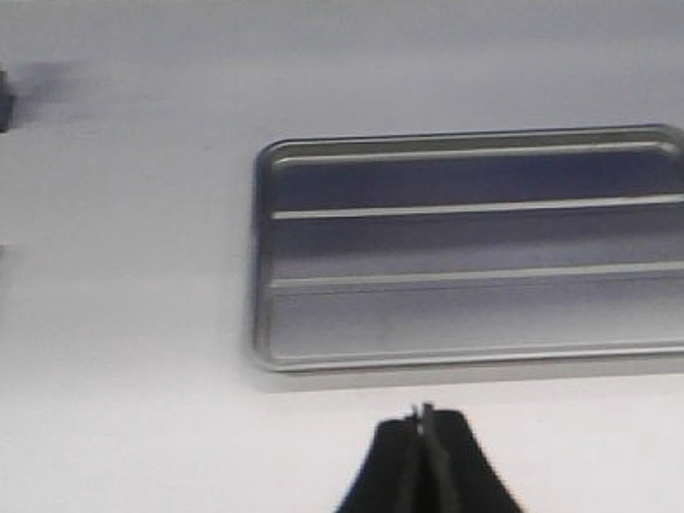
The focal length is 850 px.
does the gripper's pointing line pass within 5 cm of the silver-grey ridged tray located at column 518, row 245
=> No
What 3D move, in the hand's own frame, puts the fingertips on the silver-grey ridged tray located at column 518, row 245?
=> 5.1 cm right / 7.8 cm down / 30.4 cm forward
